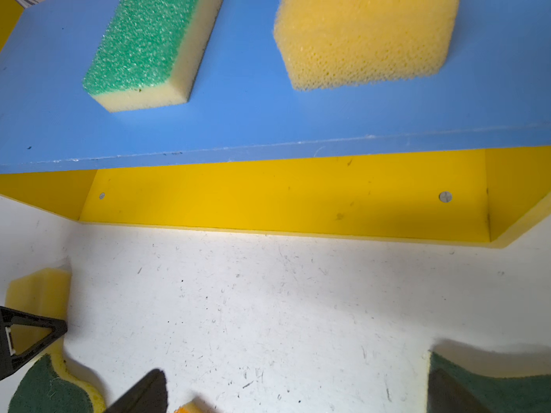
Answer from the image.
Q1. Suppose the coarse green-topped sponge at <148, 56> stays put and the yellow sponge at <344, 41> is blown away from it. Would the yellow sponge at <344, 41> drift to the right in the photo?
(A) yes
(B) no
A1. (A)

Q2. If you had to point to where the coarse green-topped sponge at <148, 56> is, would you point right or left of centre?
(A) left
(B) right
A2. (A)

